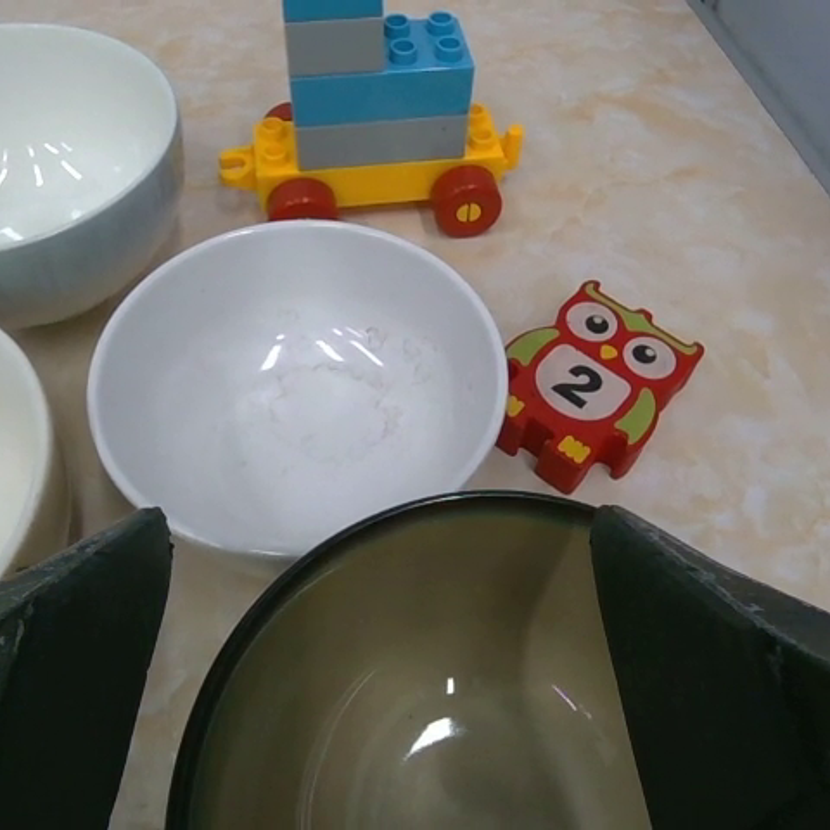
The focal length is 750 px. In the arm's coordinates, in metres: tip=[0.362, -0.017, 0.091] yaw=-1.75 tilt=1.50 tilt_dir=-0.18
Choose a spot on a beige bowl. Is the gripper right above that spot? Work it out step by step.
Beige bowl: pixel (408, 708)
Going straight down, the gripper lands at: (382, 557)
Gap right in the picture ≈ 0.007 m
Gap up in the picture ≈ -0.019 m
Picture right, in the arm's axes = (cos(yaw), sin(yaw)) = (cos(-1.75), sin(-1.75)) = (-0.178, -0.984)
Picture up, in the arm's axes = (-sin(yaw), cos(yaw)) = (0.984, -0.178)
Move = gap right × picture right + gap up × picture up = 0.007 × (-0.178, -0.984) + (-0.019) × (0.984, -0.178) = (-0.020, -0.004) m
Goal = tip + move = (0.362, -0.017) + (-0.020, -0.004) = (0.342, -0.021) m
Distance to move = √((-0.020)² + (-0.004)²) = 0.02040 m
Lined up (within 0.02 m)? 0.02040 ≥ 0.02, so no
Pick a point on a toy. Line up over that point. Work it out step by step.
Toy: pixel (602, 367)
Going straight down, the gripper lands at: (382, 557)
Gap right in the picture ≈ 0.071 m
Gap up in the picture ≈ 0.088 m
Picture right, in the arm's axes = (cos(yaw), sin(yaw)) = (cos(-1.75), sin(-1.75)) = (-0.178, -0.984)
Picture up, in the arm's axes = (-sin(yaw), cos(yaw)) = (0.984, -0.178)
Move = gap right × picture right + gap up × picture up = 0.071 × (-0.178, -0.984) + 0.088 × (0.984, -0.178) = (0.074, -0.086) m
Goal = tip + move = (0.362, -0.017) + (0.074, -0.086) = (0.436, -0.103) m
Distance to move = √(0.074² + (-0.086)²) = 0.113 m
Lined up to begin with (within 0.02 m)? 0.113 ≥ 0.02, so no
